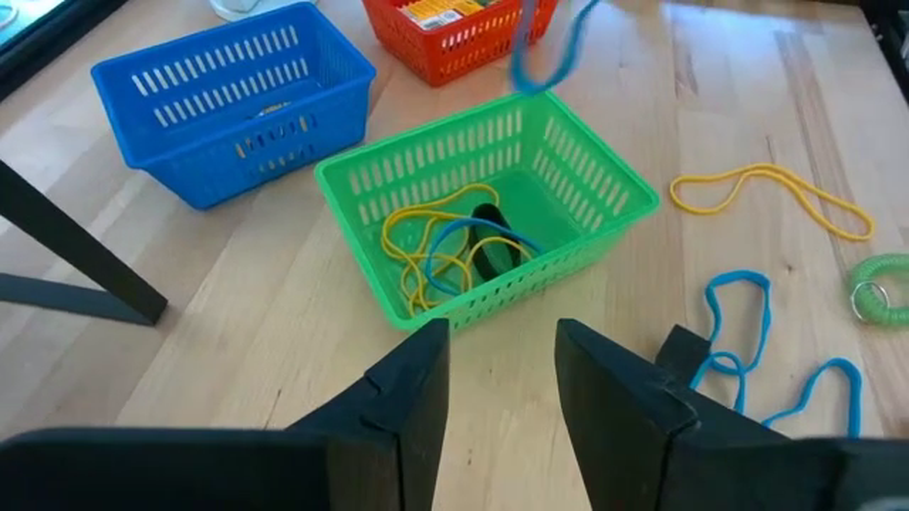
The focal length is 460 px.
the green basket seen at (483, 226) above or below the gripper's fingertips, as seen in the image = above
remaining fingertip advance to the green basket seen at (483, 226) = 17.3 cm
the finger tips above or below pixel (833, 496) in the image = above
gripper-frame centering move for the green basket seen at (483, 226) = 0.4 cm to the right, 2.1 cm down
